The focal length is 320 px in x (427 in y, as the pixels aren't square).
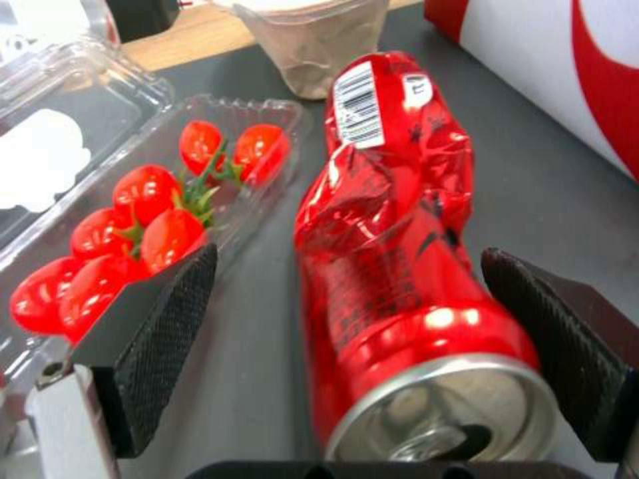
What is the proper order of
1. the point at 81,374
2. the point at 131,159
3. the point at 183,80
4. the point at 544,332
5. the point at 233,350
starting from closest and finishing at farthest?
the point at 81,374
the point at 544,332
the point at 233,350
the point at 131,159
the point at 183,80

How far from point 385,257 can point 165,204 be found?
13.2 centimetres

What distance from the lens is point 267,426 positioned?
0.117m

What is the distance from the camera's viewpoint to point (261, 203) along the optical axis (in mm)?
179

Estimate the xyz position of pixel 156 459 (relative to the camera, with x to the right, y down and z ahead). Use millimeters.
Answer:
(-60, 61, 117)

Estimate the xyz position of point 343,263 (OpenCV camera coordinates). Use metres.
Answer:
(0.007, 0.005, 0.094)

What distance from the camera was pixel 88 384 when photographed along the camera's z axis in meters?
0.064

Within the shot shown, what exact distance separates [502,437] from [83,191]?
0.230 meters

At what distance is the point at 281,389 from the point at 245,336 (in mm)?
26

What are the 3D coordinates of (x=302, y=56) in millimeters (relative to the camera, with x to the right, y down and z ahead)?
(-12, -91, 214)

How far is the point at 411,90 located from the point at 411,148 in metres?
0.024

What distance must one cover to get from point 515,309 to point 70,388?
11.5 centimetres

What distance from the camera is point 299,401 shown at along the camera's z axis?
12.1 centimetres

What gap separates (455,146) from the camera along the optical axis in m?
0.123

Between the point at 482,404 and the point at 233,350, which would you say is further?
the point at 233,350

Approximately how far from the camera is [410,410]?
2.70 inches

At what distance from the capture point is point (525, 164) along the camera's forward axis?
0.575ft

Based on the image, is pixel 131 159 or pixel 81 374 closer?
pixel 81 374

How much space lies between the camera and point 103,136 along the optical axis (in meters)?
0.220

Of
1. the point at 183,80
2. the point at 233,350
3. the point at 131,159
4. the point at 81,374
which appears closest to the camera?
the point at 81,374

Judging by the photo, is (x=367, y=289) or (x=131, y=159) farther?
(x=131, y=159)

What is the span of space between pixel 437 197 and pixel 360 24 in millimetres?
124

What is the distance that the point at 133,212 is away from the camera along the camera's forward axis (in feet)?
0.539
